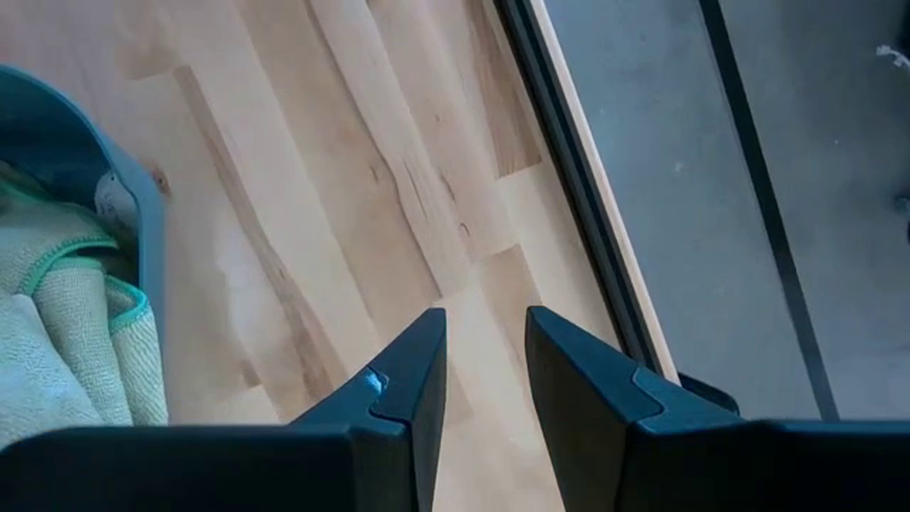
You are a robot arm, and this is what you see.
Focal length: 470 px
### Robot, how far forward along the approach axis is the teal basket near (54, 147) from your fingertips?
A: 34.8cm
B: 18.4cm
B

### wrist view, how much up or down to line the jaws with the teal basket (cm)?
up 1.9cm

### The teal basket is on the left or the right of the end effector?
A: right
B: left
B

